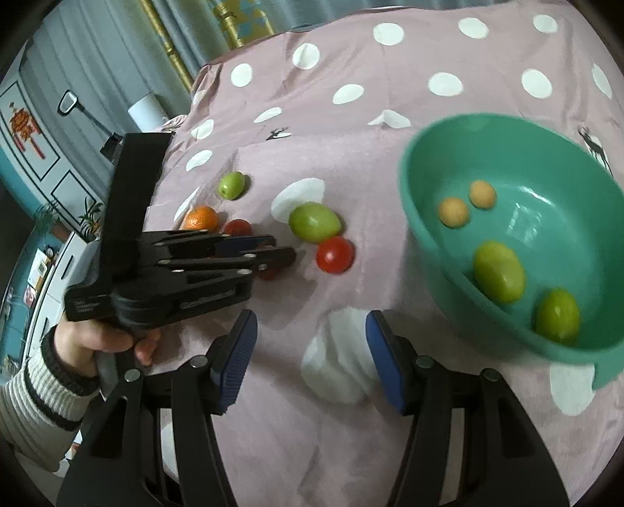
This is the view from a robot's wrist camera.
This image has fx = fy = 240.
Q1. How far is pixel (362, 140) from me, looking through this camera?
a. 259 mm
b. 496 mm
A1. a

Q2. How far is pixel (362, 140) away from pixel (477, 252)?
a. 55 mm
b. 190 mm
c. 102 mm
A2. b

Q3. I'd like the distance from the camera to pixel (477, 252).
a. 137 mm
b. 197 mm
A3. a

